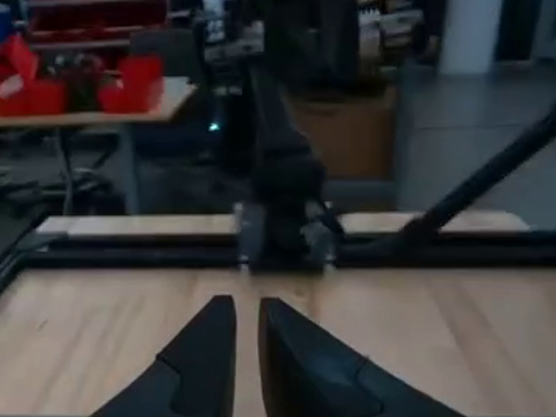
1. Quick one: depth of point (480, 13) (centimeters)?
I'd estimate 488.5 cm.
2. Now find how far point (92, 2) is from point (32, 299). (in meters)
Just about 3.660 m.
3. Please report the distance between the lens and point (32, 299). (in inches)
22.9 in from the camera.
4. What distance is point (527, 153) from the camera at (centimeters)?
Roughly 63.8 cm.
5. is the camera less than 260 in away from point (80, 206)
yes
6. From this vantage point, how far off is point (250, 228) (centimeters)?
It's 66.1 cm away.
